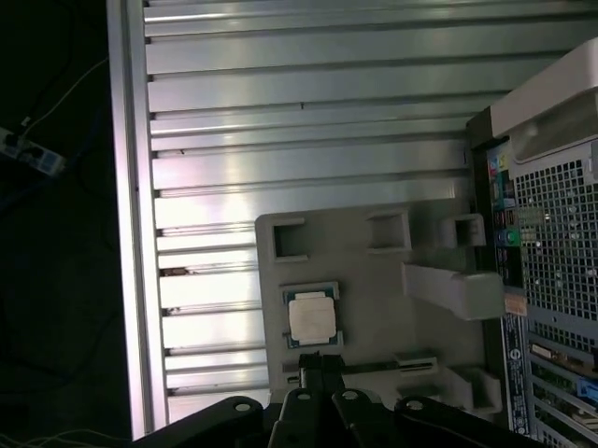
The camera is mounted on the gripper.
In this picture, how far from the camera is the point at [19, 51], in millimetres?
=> About 1184 mm
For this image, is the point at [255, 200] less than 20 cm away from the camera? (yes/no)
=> No
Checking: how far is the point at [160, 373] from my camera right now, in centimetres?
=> About 36.3 cm
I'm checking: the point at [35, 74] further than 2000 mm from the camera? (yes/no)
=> No
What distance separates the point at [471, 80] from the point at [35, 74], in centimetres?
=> About 134.9 cm
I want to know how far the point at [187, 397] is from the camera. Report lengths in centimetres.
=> About 36.5 cm
